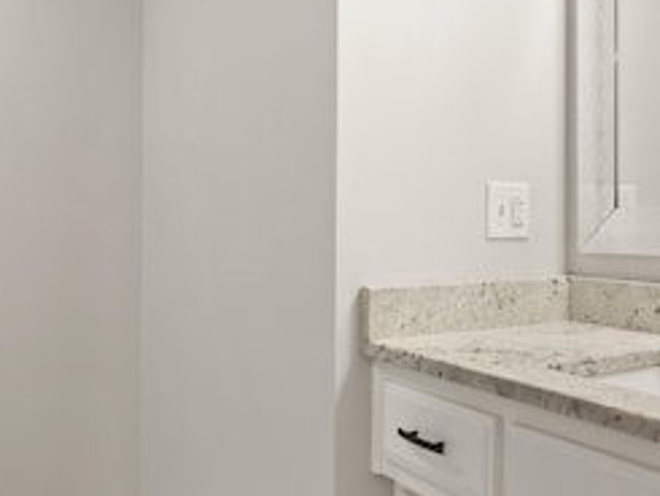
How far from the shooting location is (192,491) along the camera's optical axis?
236 cm

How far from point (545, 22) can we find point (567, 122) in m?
0.24

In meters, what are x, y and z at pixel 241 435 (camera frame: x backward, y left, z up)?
(-2.02, 0.21, -0.47)

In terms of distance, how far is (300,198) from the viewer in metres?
1.68

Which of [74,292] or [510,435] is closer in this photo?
[510,435]

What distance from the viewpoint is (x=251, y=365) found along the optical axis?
195cm

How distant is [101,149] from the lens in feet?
9.04

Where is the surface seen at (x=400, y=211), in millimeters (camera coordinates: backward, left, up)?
(-1612, -150, 76)

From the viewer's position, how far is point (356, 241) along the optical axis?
5.13 ft

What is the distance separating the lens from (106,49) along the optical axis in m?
2.75

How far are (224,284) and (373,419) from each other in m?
0.67

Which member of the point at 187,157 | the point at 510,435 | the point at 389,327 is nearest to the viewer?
the point at 510,435

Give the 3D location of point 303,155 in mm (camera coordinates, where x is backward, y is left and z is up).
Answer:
(-1662, 48, 196)

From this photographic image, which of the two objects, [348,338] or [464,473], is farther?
[348,338]

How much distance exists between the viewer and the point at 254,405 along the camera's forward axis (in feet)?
6.37

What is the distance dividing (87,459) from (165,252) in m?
0.78

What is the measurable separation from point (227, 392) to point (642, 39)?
134cm

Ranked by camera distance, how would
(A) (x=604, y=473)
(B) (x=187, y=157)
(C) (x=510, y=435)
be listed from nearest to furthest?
(A) (x=604, y=473) < (C) (x=510, y=435) < (B) (x=187, y=157)

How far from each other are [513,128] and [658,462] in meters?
0.97

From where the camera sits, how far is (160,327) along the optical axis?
2638 mm

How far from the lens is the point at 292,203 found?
1.72m

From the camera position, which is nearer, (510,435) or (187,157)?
(510,435)

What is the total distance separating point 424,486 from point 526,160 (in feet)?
2.55
